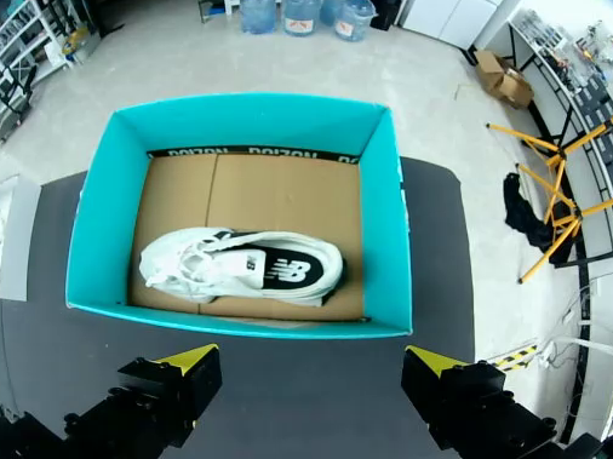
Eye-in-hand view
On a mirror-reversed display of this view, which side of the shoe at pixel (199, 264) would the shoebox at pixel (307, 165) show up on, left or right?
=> left
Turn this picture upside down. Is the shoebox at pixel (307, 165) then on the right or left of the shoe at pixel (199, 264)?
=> left
